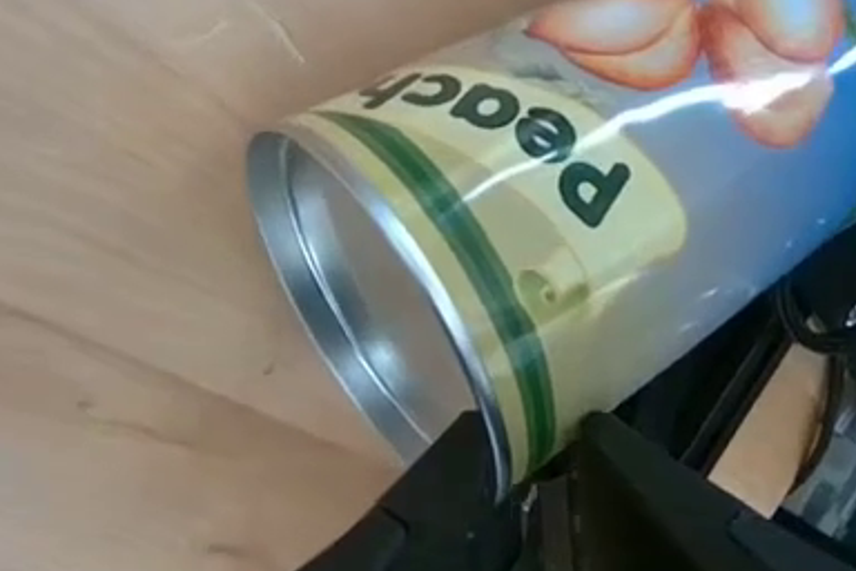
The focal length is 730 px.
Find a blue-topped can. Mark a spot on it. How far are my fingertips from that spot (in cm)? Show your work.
Where the fingertips would meet: at (544, 437), depth ≈ 10.9 cm
Blue-topped can: at (533, 206), depth ≈ 8.9 cm
Forward = object depth - fingertip depth = 8.9 - 10.9 = -2.0 cm
Right of the fingertips ≈ -0.3 cm
Down from the fingertips ≈ -3.2 cm
Straight-line distance = √(forward² + right² + down²) = √((-2.0)² + (-0.3)² + (-3.2)²) = 3.8 cm
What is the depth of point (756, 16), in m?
0.108
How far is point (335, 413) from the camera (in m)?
0.151
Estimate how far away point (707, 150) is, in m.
0.101
